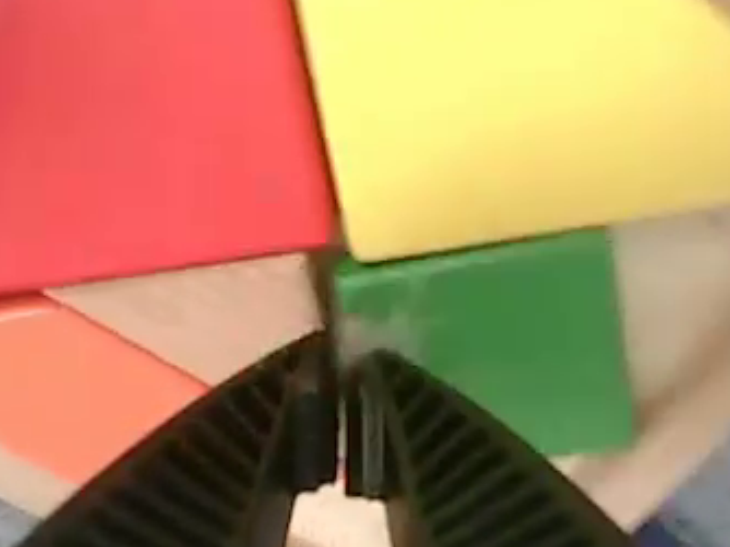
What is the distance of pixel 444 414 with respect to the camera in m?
0.113

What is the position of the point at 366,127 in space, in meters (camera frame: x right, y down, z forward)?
(0.000, -0.018, 0.121)

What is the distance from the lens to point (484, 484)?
0.102 m

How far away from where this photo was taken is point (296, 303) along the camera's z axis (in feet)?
0.456

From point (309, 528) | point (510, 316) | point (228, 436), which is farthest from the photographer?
point (309, 528)

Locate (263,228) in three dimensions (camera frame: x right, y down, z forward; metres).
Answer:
(-0.013, -0.006, 0.128)

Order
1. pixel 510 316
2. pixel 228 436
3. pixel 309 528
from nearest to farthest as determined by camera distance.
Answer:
pixel 228 436 → pixel 510 316 → pixel 309 528

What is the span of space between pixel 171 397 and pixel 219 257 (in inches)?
1.01

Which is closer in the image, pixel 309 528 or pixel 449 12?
pixel 449 12

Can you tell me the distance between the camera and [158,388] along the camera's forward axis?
144 millimetres

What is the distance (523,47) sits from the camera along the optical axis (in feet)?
0.380

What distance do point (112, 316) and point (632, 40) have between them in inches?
3.08

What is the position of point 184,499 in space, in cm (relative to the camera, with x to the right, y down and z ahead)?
(-1.7, 2.2, 9.8)

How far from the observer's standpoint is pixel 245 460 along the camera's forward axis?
0.106 metres

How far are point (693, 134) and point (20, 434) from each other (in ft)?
0.335

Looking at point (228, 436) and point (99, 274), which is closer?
point (228, 436)

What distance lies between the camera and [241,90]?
0.120m

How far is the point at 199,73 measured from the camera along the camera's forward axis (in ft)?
0.392

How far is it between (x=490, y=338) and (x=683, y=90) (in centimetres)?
4.1

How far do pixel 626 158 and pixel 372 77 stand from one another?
33 millimetres

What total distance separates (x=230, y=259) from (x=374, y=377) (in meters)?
0.025

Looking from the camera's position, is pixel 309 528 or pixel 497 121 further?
pixel 309 528

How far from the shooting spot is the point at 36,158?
0.414 ft
